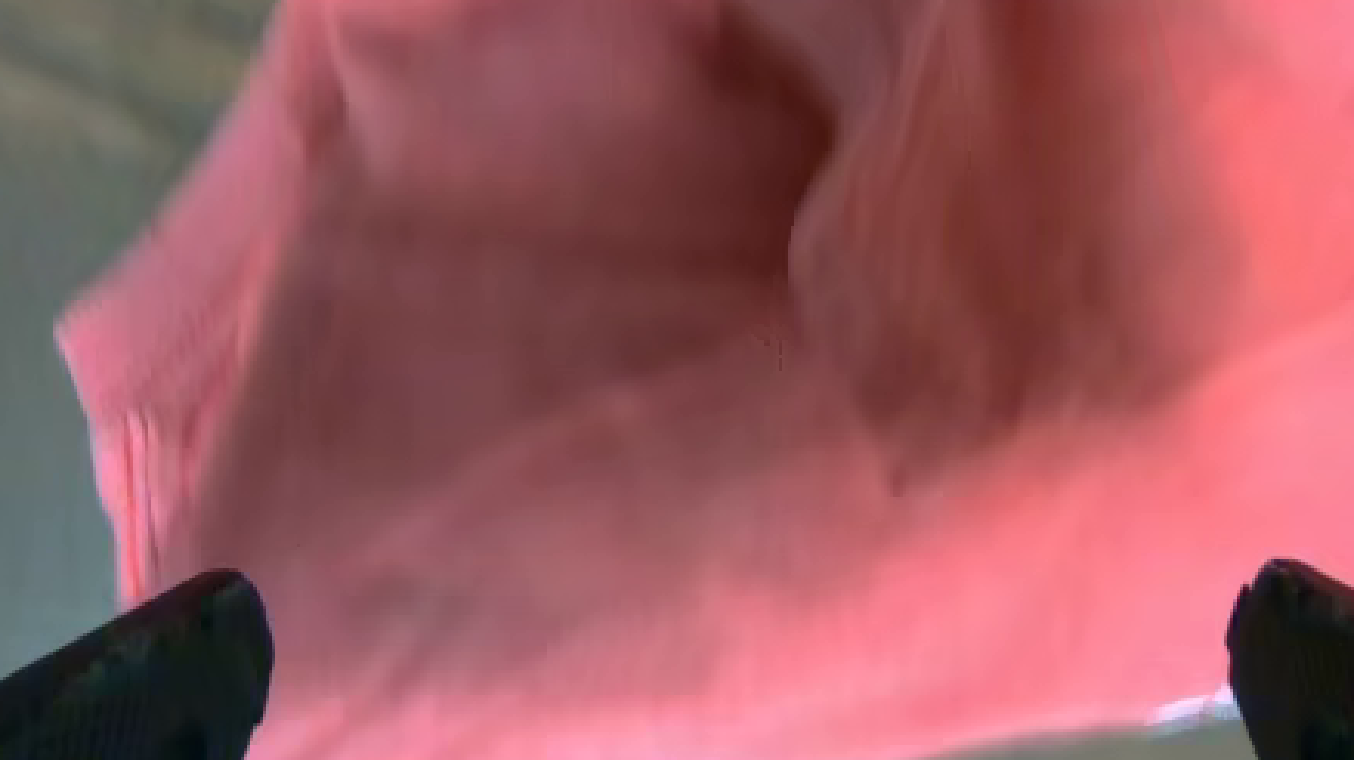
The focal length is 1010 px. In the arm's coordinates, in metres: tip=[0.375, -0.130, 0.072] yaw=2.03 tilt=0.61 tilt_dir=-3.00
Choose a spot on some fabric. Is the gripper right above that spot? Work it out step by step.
Fabric: at (953, 196)
Spot straight below the gripper: (645, 513)
Gap right in the picture ≈ 0.055 m
Gap up in the picture ≈ 0.057 m
Picture right, in the arm's axes = (cos(yaw), sin(yaw)) = (cos(2.03), sin(2.03)) = (-0.443, 0.896)
Picture up, in the arm's axes = (-sin(yaw), cos(yaw)) = (-0.896, -0.443)
Move = gap right × picture right + gap up × picture up = 0.055 × (-0.443, 0.896) + 0.057 × (-0.896, -0.443) = (-0.075, 0.024) m
Goal = tip + move = (0.375, -0.130) + (-0.075, 0.024) = (0.300, -0.106) m
Distance to move = √((-0.075)² + 0.024²) = 0.079 m
Lined up (within 0.02 m)? 0.079 ≥ 0.02, so no
